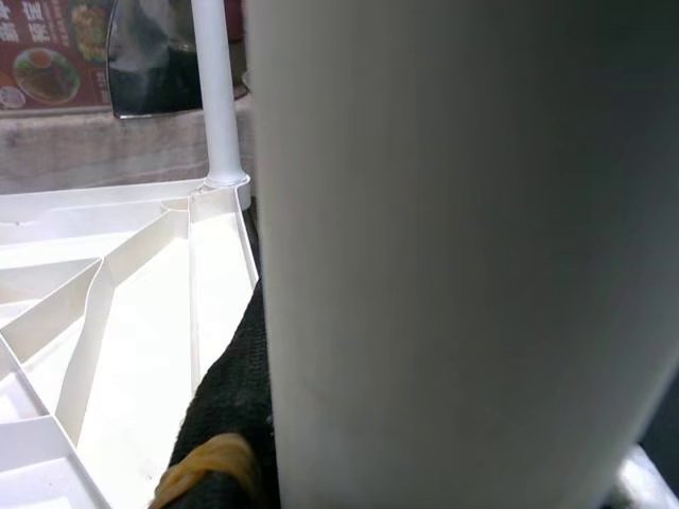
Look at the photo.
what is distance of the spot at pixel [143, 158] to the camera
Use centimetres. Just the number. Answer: 82.2
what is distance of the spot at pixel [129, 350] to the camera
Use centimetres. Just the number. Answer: 28.6
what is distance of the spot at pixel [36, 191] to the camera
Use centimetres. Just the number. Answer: 76.5
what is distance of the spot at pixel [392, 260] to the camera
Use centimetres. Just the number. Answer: 5.3
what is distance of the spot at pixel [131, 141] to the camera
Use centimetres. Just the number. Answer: 79.8
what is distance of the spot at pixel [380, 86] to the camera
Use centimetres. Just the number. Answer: 4.8
